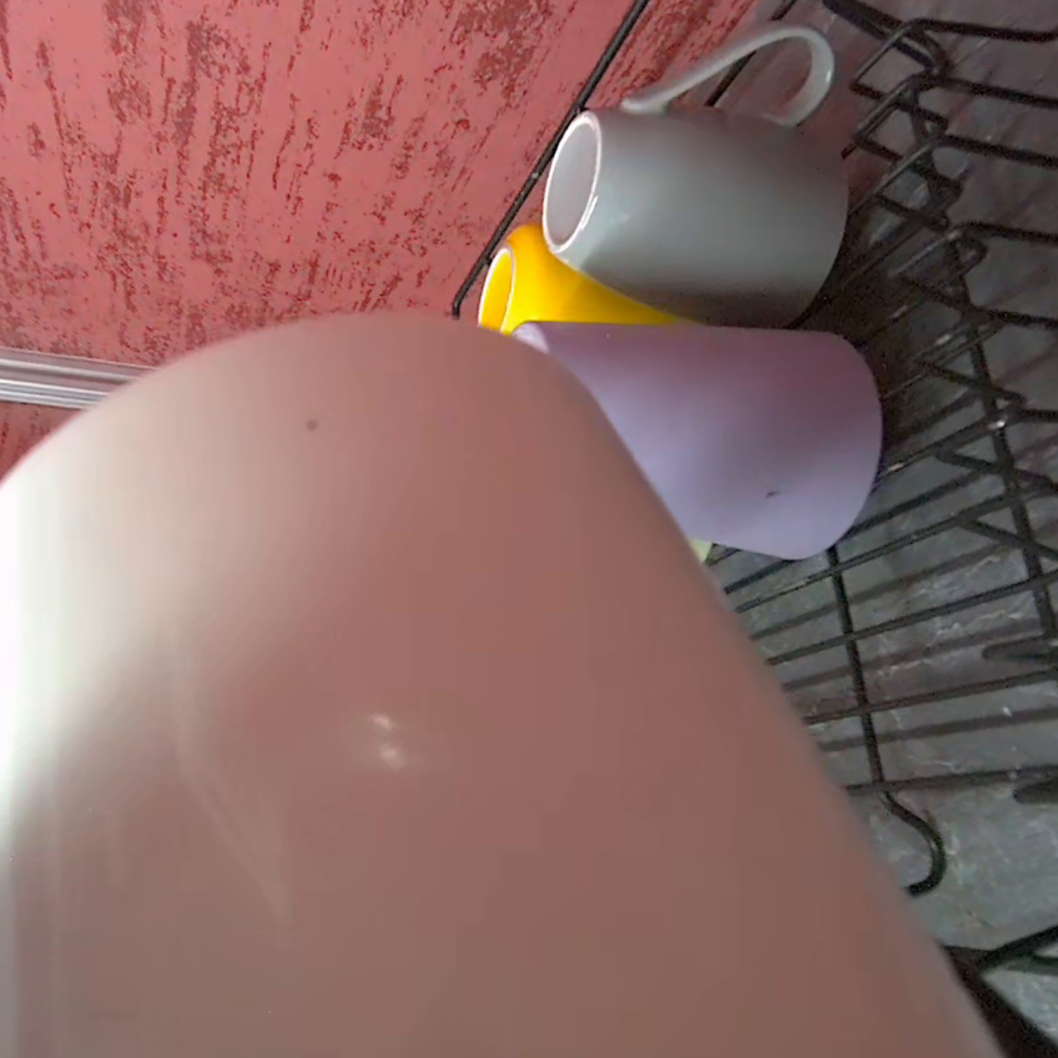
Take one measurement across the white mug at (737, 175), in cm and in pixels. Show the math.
True span ≈ 11.5 cm
Edges: (547, 175), (841, 175)
Span in the image = 841 − 547 = 294 px
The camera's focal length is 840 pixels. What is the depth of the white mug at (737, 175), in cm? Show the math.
Distance from the camera = focal length × true span ÷ span in the image = 840 × 11.5 ÷ 294 = 32.9 cm
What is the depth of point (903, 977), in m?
0.067
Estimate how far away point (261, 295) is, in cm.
70.1
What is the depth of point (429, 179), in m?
0.585
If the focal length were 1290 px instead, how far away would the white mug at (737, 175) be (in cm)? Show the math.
Distance from the camera = focal length × true span ÷ span in the image = 1290 × 11.5 ÷ 294 = 50.5 cm
